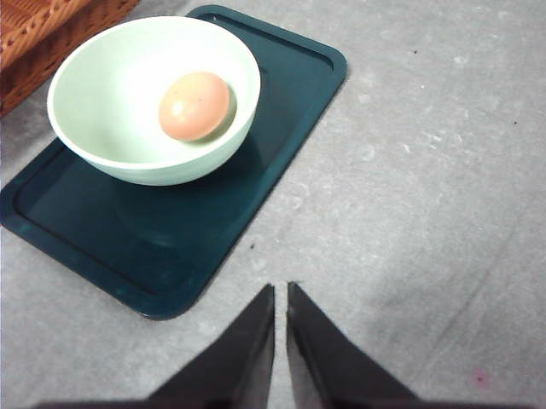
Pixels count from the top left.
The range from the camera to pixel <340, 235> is 27 centimetres.
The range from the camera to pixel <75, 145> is 22 centimetres.
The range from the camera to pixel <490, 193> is 28 centimetres.
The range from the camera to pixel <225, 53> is 27 centimetres.
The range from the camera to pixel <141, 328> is 23 centimetres.
